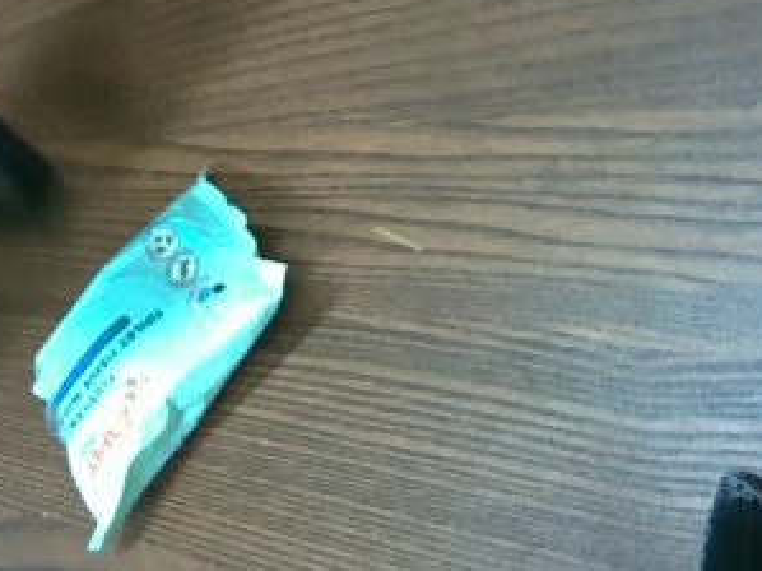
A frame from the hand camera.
Query: How far does the white printed packet extend at its longest in centimeters?
Result: about 10.6 cm
